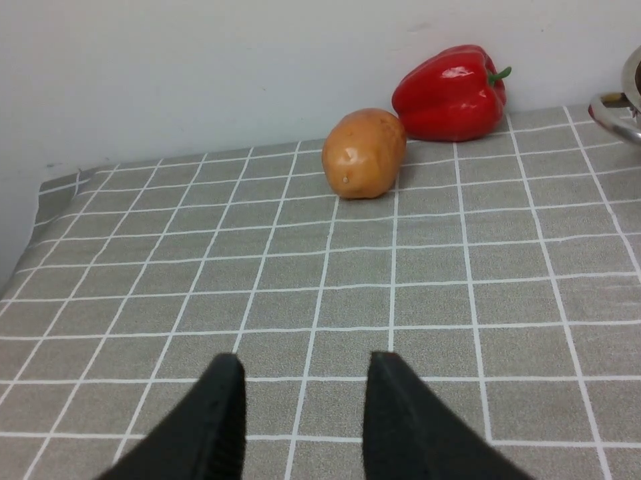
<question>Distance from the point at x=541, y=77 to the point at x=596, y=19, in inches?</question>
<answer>About 2.4 in apart.</answer>
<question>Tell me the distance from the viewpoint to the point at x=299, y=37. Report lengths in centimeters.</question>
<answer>Around 53.4 cm.</answer>
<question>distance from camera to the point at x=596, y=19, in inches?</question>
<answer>About 20.1 in.</answer>
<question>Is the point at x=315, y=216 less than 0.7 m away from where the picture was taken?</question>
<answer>yes</answer>
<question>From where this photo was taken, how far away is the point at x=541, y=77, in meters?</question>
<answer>It's roughly 0.544 m from the lens.</answer>
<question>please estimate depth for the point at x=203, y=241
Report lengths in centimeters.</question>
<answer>Estimated at 47.1 cm.</answer>
